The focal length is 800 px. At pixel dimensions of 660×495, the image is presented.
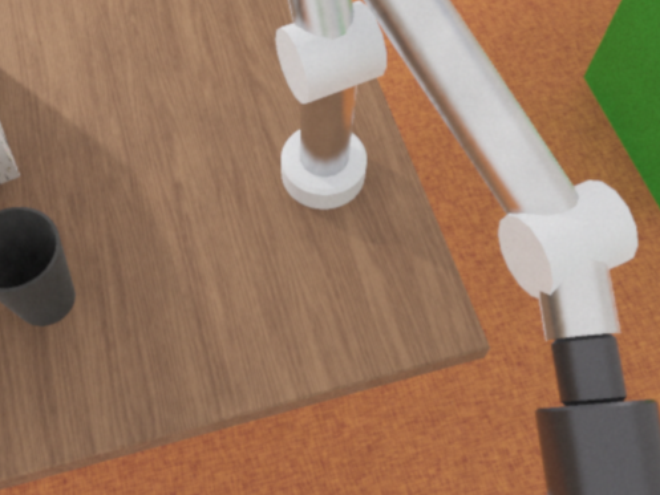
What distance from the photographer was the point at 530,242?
55.4cm

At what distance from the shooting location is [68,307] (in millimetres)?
724

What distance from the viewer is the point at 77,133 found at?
0.825 m

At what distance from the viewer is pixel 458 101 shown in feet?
1.796

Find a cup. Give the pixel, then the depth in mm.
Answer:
(17, 260), 715 mm

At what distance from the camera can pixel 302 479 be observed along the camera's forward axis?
1.423m

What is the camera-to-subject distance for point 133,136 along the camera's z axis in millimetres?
826

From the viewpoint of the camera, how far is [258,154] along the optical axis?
82.2 centimetres
